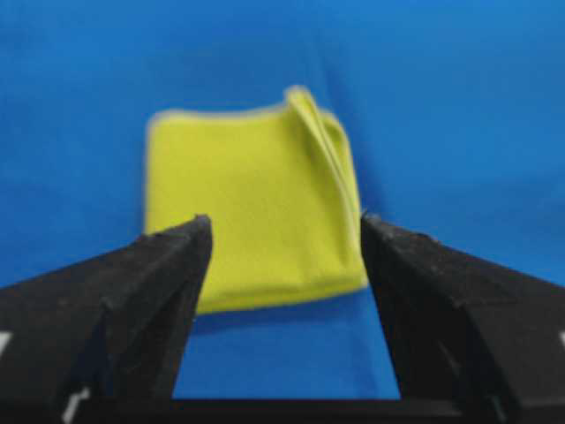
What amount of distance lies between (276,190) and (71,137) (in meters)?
0.173

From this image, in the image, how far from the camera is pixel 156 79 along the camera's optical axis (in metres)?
0.456

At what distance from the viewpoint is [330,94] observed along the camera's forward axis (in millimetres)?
431

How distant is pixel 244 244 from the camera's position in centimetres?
36.1

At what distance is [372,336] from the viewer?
336 millimetres

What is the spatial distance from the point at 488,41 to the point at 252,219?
0.238 m

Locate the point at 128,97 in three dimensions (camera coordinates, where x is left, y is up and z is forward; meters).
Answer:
(0.115, 0.089, 0.450)

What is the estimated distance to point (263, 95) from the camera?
0.437 meters

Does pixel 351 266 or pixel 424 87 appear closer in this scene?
pixel 351 266

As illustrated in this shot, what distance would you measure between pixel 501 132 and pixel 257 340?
0.738 ft

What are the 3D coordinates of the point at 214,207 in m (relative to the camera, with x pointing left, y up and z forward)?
(0.039, 0.001, 0.379)

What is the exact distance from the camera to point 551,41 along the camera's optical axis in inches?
16.96

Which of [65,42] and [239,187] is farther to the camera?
[65,42]

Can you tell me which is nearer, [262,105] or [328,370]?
[328,370]

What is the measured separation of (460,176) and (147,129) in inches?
9.15

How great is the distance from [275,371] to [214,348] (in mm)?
40

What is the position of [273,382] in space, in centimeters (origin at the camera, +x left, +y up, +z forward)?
(-0.1, -10.2, 32.8)

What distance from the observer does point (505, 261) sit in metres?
0.350

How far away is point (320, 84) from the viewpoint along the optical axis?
43.7 cm

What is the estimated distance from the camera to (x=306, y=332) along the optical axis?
341 millimetres

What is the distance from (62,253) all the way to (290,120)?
182mm
